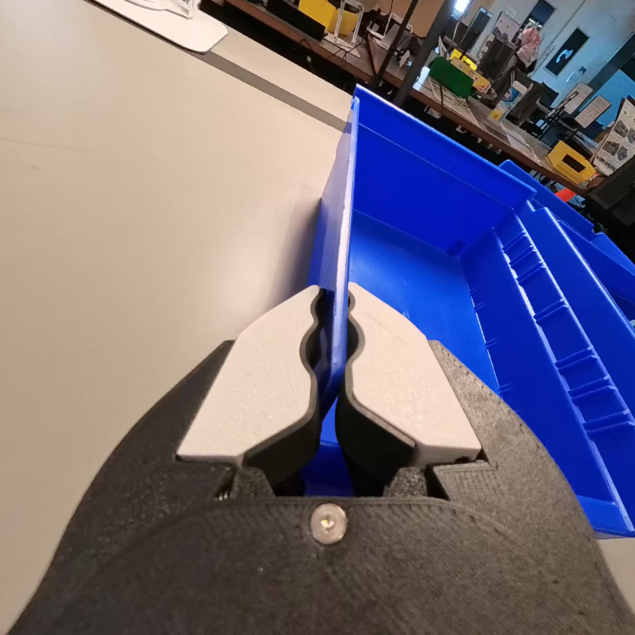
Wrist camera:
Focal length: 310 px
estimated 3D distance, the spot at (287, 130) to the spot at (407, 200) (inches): 7.2
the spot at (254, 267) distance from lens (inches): 9.3
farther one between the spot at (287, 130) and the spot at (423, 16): spot at (423, 16)
